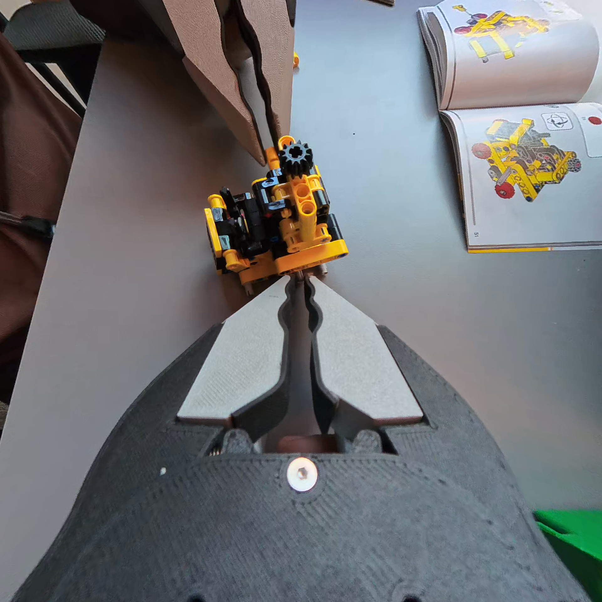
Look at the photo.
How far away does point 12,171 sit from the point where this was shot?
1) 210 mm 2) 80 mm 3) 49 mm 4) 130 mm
1) 210 mm
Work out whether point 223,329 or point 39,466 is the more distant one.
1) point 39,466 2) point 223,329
1) point 39,466
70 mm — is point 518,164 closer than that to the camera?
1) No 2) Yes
1) No
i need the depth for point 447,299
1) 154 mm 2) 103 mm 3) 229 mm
1) 154 mm
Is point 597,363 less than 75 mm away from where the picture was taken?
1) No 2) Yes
1) No
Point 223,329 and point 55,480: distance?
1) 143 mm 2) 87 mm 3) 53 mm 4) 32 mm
1) 143 mm
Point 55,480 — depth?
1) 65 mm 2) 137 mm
2) 137 mm
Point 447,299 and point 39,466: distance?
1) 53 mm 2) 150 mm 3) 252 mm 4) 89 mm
3) 252 mm
